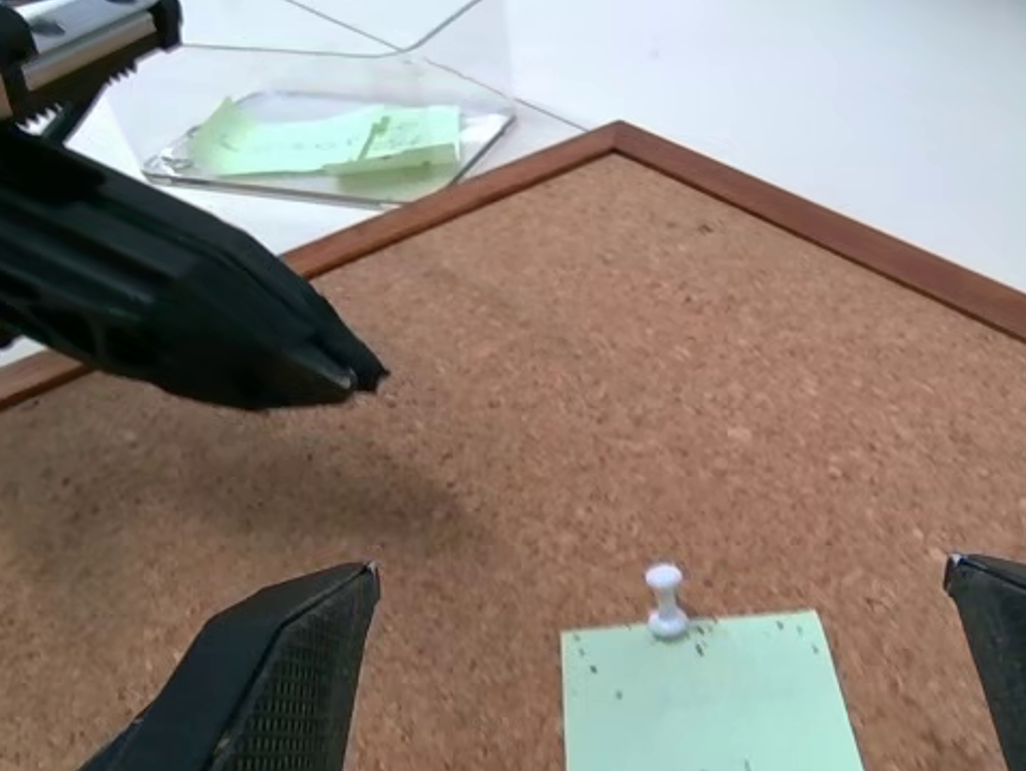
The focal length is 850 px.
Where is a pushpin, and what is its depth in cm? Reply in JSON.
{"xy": [668, 623], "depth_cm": 16.3}
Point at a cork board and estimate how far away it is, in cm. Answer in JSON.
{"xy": [645, 376], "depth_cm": 22.2}
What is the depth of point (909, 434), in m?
0.20
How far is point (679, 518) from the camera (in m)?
0.19
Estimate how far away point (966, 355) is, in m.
0.22
